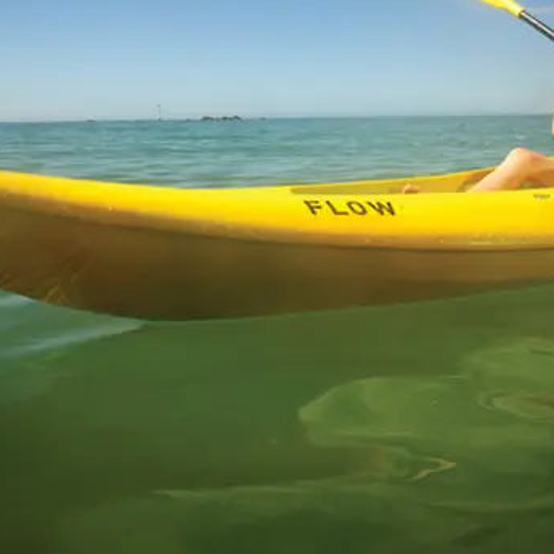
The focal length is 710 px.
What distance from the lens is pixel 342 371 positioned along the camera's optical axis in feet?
9.08

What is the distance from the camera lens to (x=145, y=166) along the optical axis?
40.0 ft

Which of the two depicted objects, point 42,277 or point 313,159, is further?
point 313,159

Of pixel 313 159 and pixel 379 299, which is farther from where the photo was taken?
pixel 313 159

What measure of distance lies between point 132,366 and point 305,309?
70cm

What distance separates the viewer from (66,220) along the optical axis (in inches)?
101

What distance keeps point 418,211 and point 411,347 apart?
581 mm

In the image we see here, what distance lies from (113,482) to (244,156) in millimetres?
14128

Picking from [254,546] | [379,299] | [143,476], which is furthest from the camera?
[379,299]

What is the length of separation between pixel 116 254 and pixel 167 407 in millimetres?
563

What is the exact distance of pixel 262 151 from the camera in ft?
58.2

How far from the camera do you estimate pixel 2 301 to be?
4.13m

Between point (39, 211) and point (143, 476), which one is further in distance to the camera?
point (39, 211)

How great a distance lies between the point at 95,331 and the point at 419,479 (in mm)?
2020

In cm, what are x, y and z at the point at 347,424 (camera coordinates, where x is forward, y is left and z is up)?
(231, -23, -44)

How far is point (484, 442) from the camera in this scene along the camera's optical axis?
2088 millimetres

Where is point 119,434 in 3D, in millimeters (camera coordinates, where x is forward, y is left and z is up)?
(2414, 447, -448)

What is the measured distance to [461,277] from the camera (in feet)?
10.5

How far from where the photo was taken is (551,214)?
10.9 ft

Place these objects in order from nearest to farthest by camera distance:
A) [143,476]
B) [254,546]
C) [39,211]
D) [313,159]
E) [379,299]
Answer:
1. [254,546]
2. [143,476]
3. [39,211]
4. [379,299]
5. [313,159]

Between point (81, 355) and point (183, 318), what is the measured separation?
43 centimetres

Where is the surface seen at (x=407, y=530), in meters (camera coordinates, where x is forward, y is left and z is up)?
(1.73, -0.31, -0.56)

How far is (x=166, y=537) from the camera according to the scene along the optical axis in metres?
1.84
